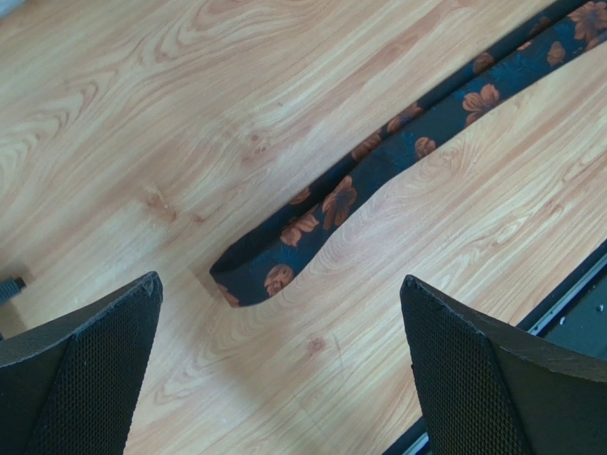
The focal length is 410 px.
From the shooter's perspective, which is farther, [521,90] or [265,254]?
[521,90]

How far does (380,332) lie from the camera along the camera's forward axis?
357mm

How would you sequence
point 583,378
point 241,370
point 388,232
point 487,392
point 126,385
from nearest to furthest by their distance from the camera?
point 583,378, point 487,392, point 126,385, point 241,370, point 388,232

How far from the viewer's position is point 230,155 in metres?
0.32

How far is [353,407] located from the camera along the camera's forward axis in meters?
0.35

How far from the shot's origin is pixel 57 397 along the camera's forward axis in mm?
77

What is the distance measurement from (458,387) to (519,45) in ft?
1.24

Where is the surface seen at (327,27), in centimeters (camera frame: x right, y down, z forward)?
(1.9, -16.4, 33.9)

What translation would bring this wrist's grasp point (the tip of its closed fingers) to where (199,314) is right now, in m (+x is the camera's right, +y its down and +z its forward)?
(-0.074, 0.048, 0.172)

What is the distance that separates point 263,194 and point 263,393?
6.42 inches

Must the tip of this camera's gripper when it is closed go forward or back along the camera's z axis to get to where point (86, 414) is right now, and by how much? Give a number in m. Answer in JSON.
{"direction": "back", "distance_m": 0.059}

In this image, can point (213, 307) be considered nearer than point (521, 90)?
Yes

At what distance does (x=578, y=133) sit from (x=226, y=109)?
32.8cm

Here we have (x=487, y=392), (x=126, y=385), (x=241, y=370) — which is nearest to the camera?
(x=487, y=392)

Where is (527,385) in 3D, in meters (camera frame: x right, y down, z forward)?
(0.039, 0.028, 0.074)

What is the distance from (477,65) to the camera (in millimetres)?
368

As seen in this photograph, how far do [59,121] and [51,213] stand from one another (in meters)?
0.07

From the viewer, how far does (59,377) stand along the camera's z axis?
0.255 feet

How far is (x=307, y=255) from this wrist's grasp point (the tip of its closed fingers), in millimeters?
174

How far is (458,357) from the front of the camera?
0.330 ft

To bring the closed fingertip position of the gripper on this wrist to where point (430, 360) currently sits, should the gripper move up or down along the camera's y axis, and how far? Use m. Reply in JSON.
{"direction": "down", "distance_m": 0.018}

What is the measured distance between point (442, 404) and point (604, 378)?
0.05 m

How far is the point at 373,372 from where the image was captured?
0.36 metres

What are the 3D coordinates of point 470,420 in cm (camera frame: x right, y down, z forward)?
(3.8, 4.4, 9.5)

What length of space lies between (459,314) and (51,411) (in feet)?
0.31

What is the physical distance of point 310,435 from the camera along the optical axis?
34.4 cm

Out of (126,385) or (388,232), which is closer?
(126,385)
